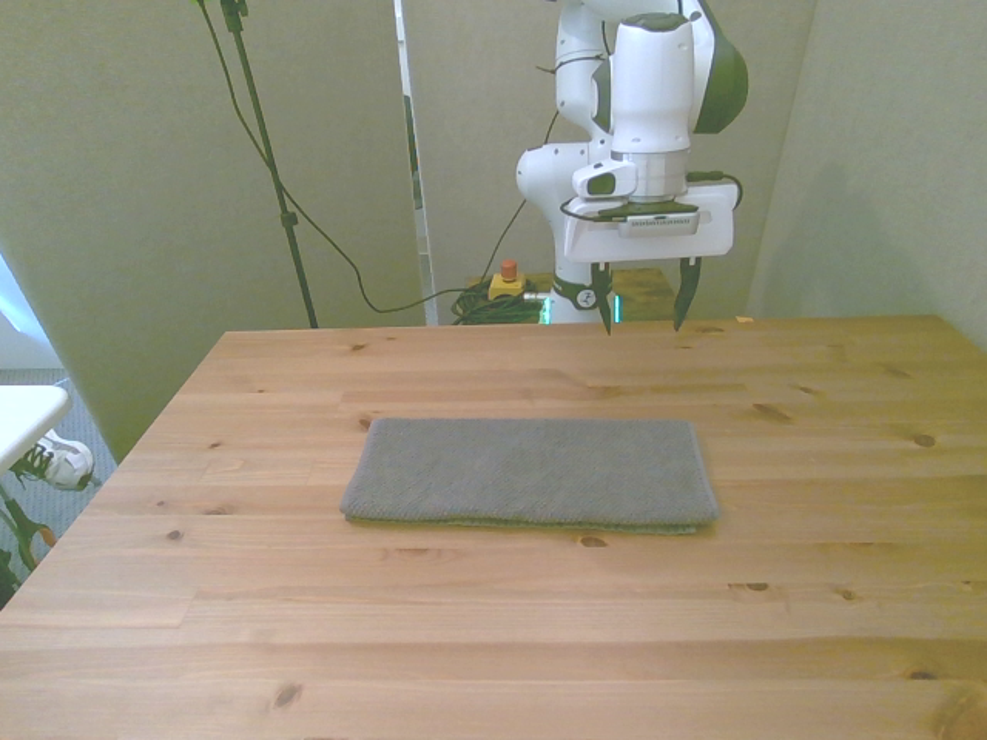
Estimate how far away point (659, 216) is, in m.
0.70
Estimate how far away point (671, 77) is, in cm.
61.0
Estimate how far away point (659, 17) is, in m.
0.62
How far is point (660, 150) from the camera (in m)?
0.64
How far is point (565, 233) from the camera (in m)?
0.71
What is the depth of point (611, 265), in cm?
73.2
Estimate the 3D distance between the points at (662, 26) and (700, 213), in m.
0.20
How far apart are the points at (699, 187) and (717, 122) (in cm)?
8.9
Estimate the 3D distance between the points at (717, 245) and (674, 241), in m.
0.05
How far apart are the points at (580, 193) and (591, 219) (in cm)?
4.0
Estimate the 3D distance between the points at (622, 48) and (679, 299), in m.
0.29
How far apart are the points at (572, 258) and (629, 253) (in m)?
0.07
